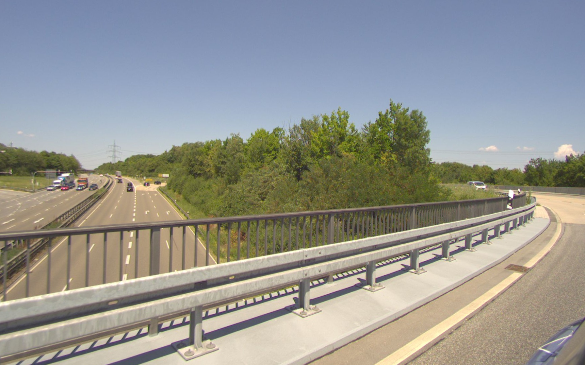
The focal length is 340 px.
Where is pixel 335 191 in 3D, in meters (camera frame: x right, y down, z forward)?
(3.85, 0.80, 30.84)

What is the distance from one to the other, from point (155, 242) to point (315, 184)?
61.9 feet

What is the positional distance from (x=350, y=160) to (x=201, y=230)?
20912 mm

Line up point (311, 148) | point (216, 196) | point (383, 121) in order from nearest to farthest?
point (383, 121) → point (311, 148) → point (216, 196)

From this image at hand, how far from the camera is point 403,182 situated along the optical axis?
87.7ft

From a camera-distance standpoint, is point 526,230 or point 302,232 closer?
point 526,230

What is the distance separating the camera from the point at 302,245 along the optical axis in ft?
96.2

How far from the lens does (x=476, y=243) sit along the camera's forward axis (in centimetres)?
803

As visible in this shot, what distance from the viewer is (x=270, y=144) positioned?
239ft

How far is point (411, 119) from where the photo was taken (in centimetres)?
3063

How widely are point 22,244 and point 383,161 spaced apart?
121 ft

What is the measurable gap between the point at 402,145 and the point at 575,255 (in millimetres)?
24557

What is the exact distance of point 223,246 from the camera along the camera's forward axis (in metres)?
38.8

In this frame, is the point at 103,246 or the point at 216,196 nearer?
the point at 103,246

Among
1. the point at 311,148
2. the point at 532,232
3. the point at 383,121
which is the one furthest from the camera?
the point at 311,148

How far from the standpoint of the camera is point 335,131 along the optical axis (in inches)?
1561

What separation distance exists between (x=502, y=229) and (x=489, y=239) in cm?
283

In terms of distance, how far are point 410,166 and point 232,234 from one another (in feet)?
65.6

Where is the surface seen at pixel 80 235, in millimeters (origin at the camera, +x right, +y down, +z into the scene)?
(-25112, 6069, 39044)

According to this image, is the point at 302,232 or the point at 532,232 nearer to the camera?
the point at 532,232

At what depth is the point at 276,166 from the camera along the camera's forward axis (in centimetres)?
4701

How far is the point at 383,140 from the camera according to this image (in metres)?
39.2

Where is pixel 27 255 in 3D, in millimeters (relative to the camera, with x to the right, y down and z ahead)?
(-22663, 5969, 27987)
